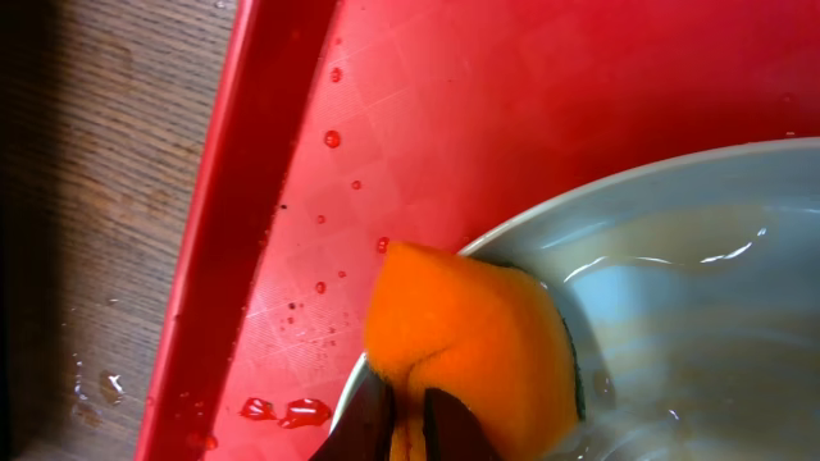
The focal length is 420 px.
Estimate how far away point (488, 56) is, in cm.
9.1
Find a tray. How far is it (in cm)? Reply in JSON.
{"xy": [488, 101], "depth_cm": 9.3}
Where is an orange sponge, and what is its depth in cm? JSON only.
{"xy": [465, 333], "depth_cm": 7.9}
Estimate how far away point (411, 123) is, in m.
0.098
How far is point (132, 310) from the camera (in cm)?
13.1
